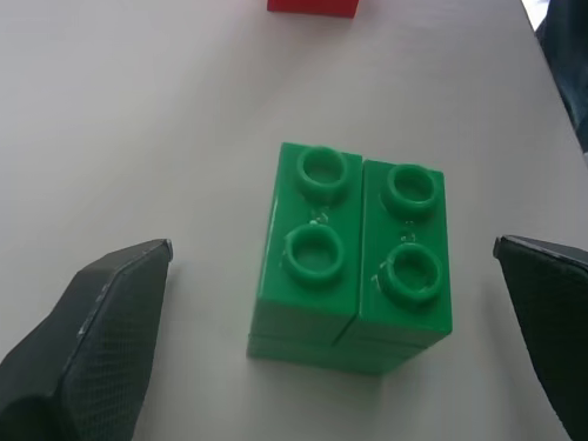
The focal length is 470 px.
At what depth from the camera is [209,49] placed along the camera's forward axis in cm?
14.6

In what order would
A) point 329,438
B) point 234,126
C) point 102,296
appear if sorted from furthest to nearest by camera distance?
point 234,126 > point 329,438 > point 102,296

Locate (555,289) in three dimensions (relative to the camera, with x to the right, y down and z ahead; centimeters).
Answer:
(4.6, 1.2, 8.1)

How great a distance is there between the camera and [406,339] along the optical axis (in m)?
0.08

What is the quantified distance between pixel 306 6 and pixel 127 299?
122 mm

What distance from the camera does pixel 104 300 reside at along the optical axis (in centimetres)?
6.7

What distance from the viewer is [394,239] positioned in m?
0.09

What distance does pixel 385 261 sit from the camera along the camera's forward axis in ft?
0.28

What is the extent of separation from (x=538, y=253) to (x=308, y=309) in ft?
0.15

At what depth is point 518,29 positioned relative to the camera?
0.17 metres

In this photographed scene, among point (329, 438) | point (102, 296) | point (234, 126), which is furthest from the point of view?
point (234, 126)

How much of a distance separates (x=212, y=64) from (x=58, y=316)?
10.0 cm

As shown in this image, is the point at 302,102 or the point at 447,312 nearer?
the point at 447,312

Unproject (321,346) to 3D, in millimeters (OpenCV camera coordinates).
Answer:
(5, 24, 89)

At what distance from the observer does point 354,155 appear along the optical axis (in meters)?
0.09

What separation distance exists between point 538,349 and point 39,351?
8.4 centimetres

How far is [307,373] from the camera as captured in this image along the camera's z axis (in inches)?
3.87

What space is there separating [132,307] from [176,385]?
0.03m

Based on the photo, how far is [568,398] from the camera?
3.03 inches

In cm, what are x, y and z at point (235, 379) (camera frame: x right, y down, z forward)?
(-1.2, 3.3, 9.6)

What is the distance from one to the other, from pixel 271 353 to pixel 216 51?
0.320 ft

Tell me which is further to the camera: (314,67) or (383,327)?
(314,67)
